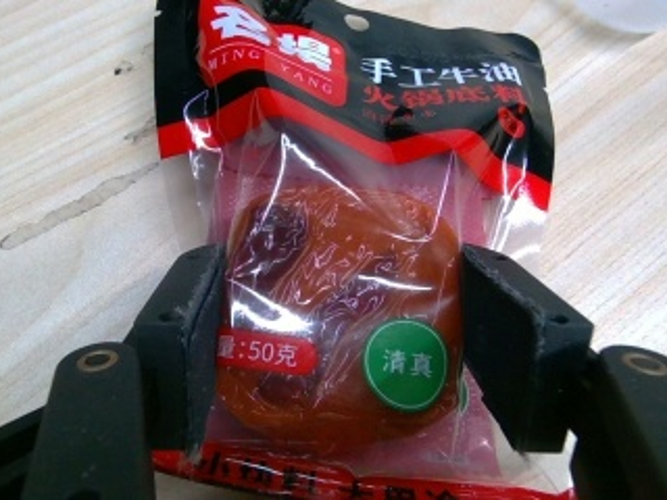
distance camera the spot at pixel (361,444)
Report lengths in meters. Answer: The spot at pixel (361,444) lies at roughly 0.089 m from the camera.
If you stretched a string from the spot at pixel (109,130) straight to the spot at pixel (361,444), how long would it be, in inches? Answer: The estimated distance from the spot at pixel (361,444) to the spot at pixel (109,130) is 4.4 in.
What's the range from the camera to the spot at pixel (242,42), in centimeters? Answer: From the viewpoint of this photo, the spot at pixel (242,42) is 9.6 cm away.
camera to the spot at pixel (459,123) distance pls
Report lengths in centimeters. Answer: In this image, the depth of the spot at pixel (459,123) is roughly 10.5 cm.
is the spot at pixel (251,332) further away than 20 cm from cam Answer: No.
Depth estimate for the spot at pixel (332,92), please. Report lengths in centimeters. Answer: The spot at pixel (332,92) appears at a camera distance of 10.1 cm.
